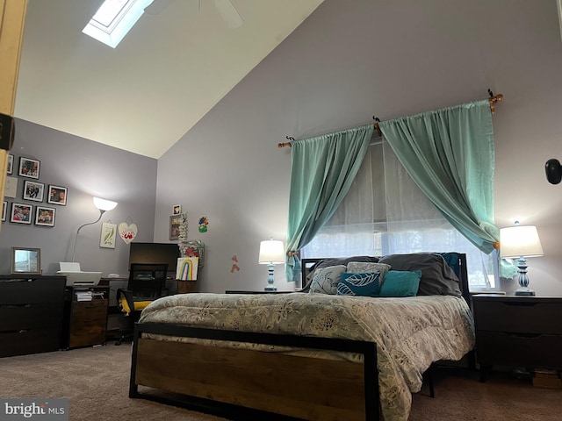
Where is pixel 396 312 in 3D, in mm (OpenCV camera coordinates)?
(561, 497, 1892)

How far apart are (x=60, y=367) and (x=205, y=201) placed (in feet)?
8.33

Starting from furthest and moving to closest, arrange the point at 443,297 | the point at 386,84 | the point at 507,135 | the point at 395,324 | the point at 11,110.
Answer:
1. the point at 386,84
2. the point at 507,135
3. the point at 443,297
4. the point at 395,324
5. the point at 11,110

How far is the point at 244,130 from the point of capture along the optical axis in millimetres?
4941

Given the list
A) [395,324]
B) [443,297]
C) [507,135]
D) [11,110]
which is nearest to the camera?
[11,110]

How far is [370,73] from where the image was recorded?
4109 mm

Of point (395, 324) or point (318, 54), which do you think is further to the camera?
point (318, 54)

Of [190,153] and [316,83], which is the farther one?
[190,153]

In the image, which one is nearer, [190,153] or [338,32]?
[338,32]

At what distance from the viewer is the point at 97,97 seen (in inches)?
175

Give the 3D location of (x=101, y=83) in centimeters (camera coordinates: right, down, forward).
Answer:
(-200, -141, 434)

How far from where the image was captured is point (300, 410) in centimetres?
170

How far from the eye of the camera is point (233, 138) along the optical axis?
16.5 ft

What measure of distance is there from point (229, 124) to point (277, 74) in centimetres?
89

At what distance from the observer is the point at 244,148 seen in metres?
4.89

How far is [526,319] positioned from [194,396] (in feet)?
7.13

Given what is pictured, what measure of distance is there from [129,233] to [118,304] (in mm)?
1066

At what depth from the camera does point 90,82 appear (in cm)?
427

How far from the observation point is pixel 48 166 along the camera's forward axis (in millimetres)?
4449

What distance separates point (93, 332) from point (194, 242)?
5.06ft

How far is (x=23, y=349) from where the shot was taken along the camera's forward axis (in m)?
3.66

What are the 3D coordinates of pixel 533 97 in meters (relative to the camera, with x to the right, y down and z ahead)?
(2.11, -0.94, 3.26)

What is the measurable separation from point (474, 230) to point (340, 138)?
1620 millimetres
